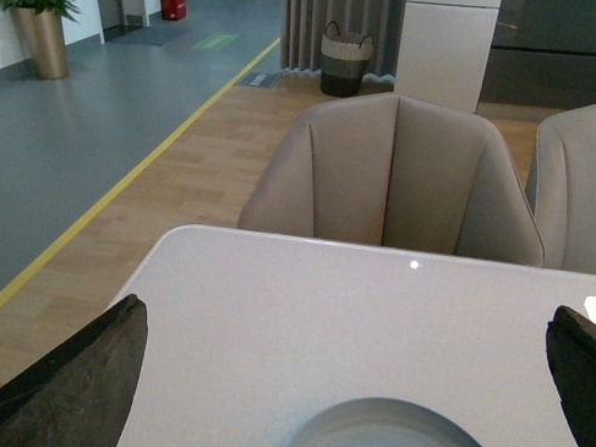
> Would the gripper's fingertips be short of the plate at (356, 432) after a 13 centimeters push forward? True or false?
true
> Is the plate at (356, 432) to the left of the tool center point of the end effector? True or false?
false
